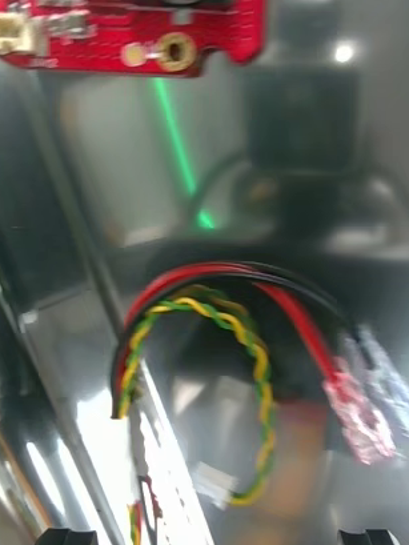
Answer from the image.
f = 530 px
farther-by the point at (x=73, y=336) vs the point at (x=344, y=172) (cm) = 2.2
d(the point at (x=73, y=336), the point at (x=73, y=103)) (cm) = 5.1
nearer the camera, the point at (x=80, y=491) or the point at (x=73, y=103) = point at (x=73, y=103)
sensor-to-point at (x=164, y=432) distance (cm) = 12.6
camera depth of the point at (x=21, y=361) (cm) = 12.6
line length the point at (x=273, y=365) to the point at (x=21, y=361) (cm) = 6.0
